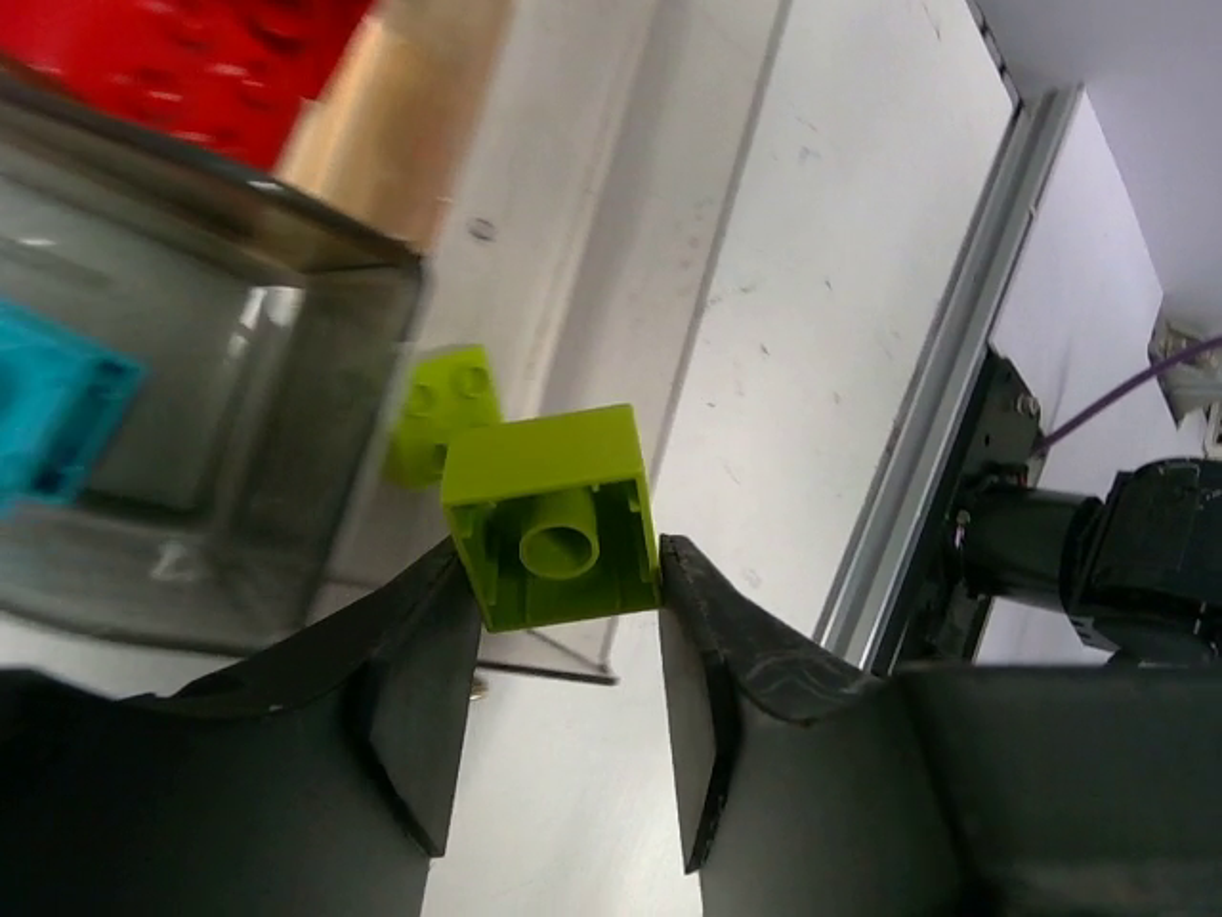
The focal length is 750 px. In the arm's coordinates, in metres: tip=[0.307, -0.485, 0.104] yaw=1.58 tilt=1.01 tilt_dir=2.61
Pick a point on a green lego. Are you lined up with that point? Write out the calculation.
Green lego: pixel (545, 497)
Where the gripper would land if it went straight down: (569, 550)
Offset right in the image ≈ -0.018 m
Offset up in the image ≈ 0.013 m
Image right, in the arm's axes = (cos(yaw), sin(yaw)) = (cos(1.58), sin(1.58)) = (-0.009, 1.000)
Image up, in the arm's axes = (-sin(yaw), cos(yaw)) = (-1.000, -0.009)
Move = offset right × image right + offset up × image up = -0.018 × (-0.009, 1.000) + 0.013 × (-1.000, -0.009) = (-0.013, -0.018) m
New position = tip + move = (0.307, -0.485) + (-0.013, -0.018) = (0.294, -0.503) m
Distance to move = √((-0.013)² + (-0.018)²) = 0.022 m
Lined up (within 0.02 m)? 0.022 ≥ 0.02, so no
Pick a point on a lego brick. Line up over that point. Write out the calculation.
Lego brick: pixel (65, 390)
Where the gripper would land if it went straight down: (569, 550)
Offset right in the image ≈ -0.080 m
Offset up in the image ≈ 0.031 m
Image right, in the arm's axes = (cos(yaw), sin(yaw)) = (cos(1.58), sin(1.58)) = (-0.009, 1.000)
Image up, in the arm's axes = (-sin(yaw), cos(yaw)) = (-1.000, -0.009)
Move = offset right × image right + offset up × image up = -0.080 × (-0.009, 1.000) + 0.031 × (-1.000, -0.009) = (-0.030, -0.080) m
New position = tip + move = (0.307, -0.485) + (-0.030, -0.080) = (0.277, -0.565) m
Distance to move = √((-0.030)² + (-0.080)²) = 0.085 m
Lined up already (within 0.02 m)? 0.085 ≥ 0.02, so no
